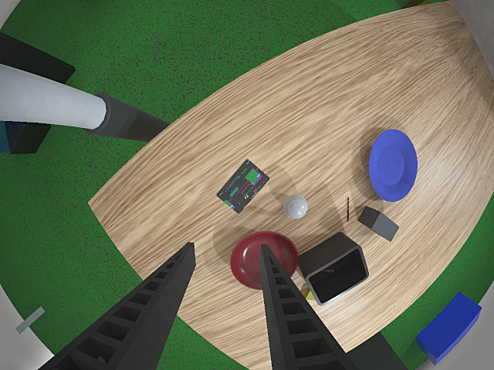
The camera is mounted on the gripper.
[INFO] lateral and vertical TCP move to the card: 0.3 inches right / 0.4 inches up
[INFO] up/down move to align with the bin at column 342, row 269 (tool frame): 6.7 inches down
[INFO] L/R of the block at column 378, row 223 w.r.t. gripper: right
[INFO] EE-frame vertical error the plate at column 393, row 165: 2.2 inches up
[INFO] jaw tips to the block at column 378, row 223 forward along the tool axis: 7.4 inches
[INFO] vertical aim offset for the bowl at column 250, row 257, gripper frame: 5.0 inches down
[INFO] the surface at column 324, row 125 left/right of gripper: right
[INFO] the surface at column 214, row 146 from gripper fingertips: 10.0 inches
